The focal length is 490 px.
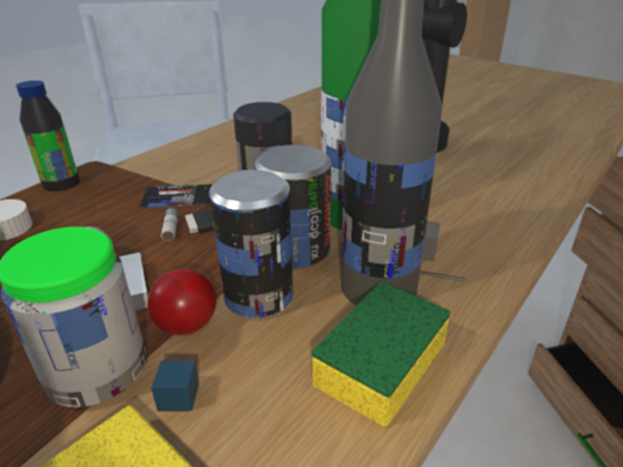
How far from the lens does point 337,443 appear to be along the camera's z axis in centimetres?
34.7

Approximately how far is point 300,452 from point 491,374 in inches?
46.78

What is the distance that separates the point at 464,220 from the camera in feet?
1.946

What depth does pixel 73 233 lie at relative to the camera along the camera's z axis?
36.0 cm

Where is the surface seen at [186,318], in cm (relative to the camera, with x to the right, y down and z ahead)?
(-10.1, 6.8, 40.5)

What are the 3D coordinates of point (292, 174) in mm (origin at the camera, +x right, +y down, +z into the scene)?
(-18, -54, 453)

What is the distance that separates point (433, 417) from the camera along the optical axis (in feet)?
1.190

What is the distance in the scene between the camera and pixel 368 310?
40.4cm

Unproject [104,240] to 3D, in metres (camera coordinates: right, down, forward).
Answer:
(-0.145, 0.005, 0.352)

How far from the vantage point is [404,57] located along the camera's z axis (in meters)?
0.351

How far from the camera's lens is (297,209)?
0.470 metres

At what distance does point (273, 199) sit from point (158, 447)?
19.2 cm

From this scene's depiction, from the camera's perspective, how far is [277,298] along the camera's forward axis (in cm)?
44.4

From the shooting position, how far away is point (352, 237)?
17.02 inches

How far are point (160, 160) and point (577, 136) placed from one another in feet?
2.233

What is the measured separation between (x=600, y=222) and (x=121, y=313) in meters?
1.010
